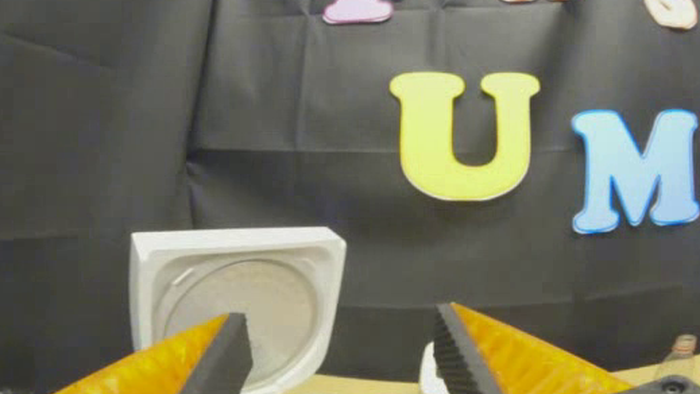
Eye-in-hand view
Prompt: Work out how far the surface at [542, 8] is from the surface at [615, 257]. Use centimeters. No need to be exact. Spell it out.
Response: seventy-four centimetres

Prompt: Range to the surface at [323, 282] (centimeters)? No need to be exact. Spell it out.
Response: fifty centimetres

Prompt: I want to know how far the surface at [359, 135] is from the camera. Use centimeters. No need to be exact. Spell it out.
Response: one hundred one centimetres

